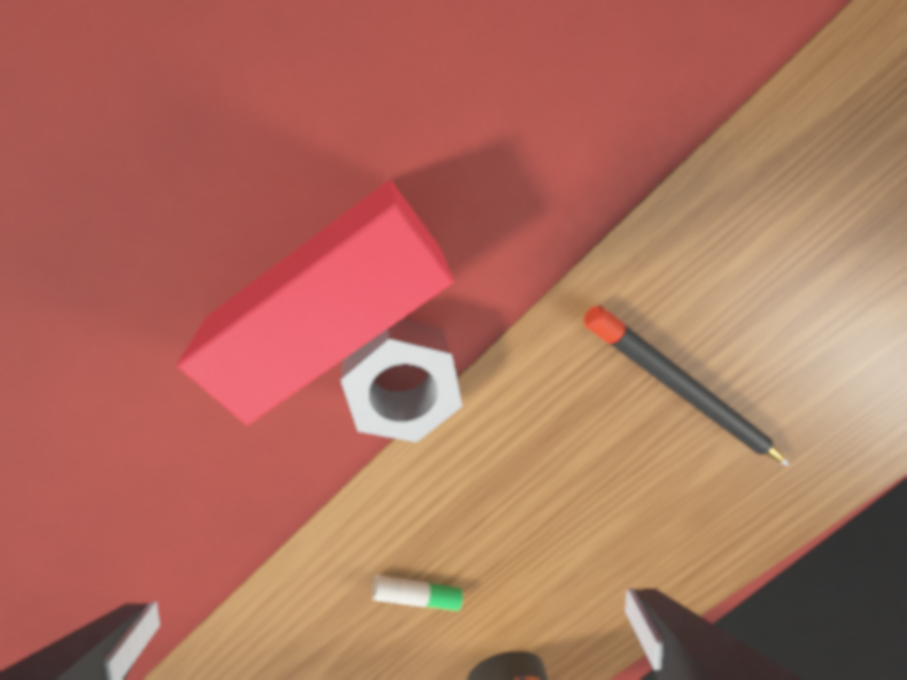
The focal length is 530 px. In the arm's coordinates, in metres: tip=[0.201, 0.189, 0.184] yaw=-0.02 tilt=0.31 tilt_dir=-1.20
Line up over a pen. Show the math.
Pen: pixel (679, 381)
Spot straight below the gripper: (379, 362)
Error right in the image ≈ 0.120 m
Error up in the image ≈ -0.013 m
Image right, in the arm's axes = (cos(yaw), sin(yaw)) = (cos(-0.02), sin(-0.02)) = (1.000, -0.020)
Image up, in the arm's axes = (-sin(yaw), cos(yaw)) = (0.020, 1.000)
Move = error right × image right + error up × image up = 0.120 × (1.000, -0.020) + (-0.013) × (0.020, 1.000) = (0.120, -0.015) m
Goal = tip + move = (0.201, 0.189) + (0.120, -0.015) = (0.321, 0.174) m
Length of the move = √(0.120² + (-0.015)²) = 0.121 m
Lined up to begin with (within 0.02 m)? 0.121 ≥ 0.02, so no
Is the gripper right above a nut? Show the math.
Nut: pixel (408, 404)
Spot straight below the gripper: (379, 362)
Error right in the image ≈ 0.010 m
Error up in the image ≈ -0.014 m
Image right, in the arm's axes = (cos(yaw), sin(yaw)) = (cos(-0.02), sin(-0.02)) = (1.000, -0.020)
Image up, in the arm's axes = (-sin(yaw), cos(yaw)) = (0.020, 1.000)
Move = error right × image right + error up × image up = 0.010 × (1.000, -0.020) + (-0.014) × (0.020, 1.000) = (0.010, -0.014) m
Goal = tip + move = (0.201, 0.189) + (0.010, -0.014) = (0.211, 0.175) m
Length of the move = √(0.010² + (-0.014)²) = 0.017 m
Lined up (within 0.02 m)? 0.017 < 0.02, so yes
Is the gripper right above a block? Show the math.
Block: pixel (317, 305)
Spot straight below the gripper: (379, 362)
Error right in the image ≈ -0.016 m
Error up in the image ≈ 0.041 m
Image right, in the arm's axes = (cos(yaw), sin(yaw)) = (cos(-0.02), sin(-0.02)) = (1.000, -0.020)
Image up, in the arm's axes = (-sin(yaw), cos(yaw)) = (0.020, 1.000)
Move = error right × image right + error up × image up = -0.016 × (1.000, -0.020) + 0.041 × (0.020, 1.000) = (-0.015, 0.041) m
Goal = tip + move = (0.201, 0.189) + (-0.015, 0.041) = (0.186, 0.230) m
Length of the move = √((-0.015)² + 0.041²) = 0.044 m
Lined up (within 0.02 m)? 0.044 ≥ 0.02, so no
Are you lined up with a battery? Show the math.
Battery: pixel (417, 594)
Spot straight below the gripper: (379, 362)
Error right in the image ≈ 0.010 m
Error up in the image ≈ -0.123 m
Image right, in the arm's axes = (cos(yaw), sin(yaw)) = (cos(-0.02), sin(-0.02)) = (1.000, -0.020)
Image up, in the arm's axes = (-sin(yaw), cos(yaw)) = (0.020, 1.000)
Move = error right × image right + error up × image up = 0.010 × (1.000, -0.020) + (-0.123) × (0.020, 1.000) = (0.008, -0.123) m
Goal = tip + move = (0.201, 0.189) + (0.008, -0.123) = (0.209, 0.066) m
Length of the move = √(0.008² + (-0.123)²) = 0.123 m
Lined up (within 0.02 m)? 0.123 ≥ 0.02, so no
